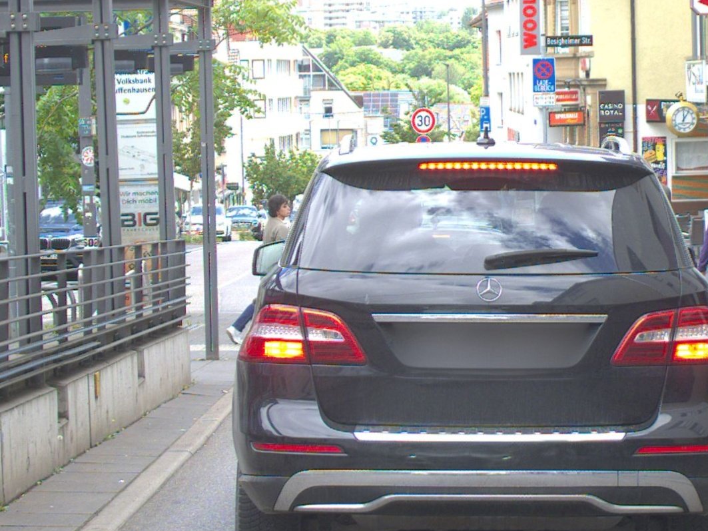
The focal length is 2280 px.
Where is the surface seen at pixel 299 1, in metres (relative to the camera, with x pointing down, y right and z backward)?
(-2.88, -0.60, -25.07)

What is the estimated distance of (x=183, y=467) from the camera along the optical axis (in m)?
12.9

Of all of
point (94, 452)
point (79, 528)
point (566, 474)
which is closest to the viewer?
point (566, 474)

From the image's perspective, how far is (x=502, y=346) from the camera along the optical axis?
8.07 metres

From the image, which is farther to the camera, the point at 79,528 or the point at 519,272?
the point at 79,528

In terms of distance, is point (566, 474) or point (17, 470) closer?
point (566, 474)

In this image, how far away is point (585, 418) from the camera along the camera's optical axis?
8.04m

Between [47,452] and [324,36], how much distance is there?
15.0m

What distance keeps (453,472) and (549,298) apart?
70 cm

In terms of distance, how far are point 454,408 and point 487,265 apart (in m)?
0.53

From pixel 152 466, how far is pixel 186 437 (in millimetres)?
1555

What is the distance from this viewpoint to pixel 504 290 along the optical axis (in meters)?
8.03

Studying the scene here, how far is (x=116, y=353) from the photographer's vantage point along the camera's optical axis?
14.0m

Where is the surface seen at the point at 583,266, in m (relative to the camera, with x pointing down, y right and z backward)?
(0.00, 0.82, -8.11)

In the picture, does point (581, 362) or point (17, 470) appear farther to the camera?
point (17, 470)

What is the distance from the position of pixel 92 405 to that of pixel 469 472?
17.6 ft

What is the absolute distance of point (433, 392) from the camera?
7.84 m

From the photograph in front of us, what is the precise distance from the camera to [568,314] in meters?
8.04

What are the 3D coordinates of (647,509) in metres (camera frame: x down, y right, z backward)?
(0.85, 1.03, -7.99)

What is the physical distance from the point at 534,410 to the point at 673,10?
51529 mm

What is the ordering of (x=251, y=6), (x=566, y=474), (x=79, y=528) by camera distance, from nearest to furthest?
1. (x=566, y=474)
2. (x=79, y=528)
3. (x=251, y=6)

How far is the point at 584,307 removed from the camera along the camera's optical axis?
8015 millimetres

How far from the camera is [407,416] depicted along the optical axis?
26.3ft
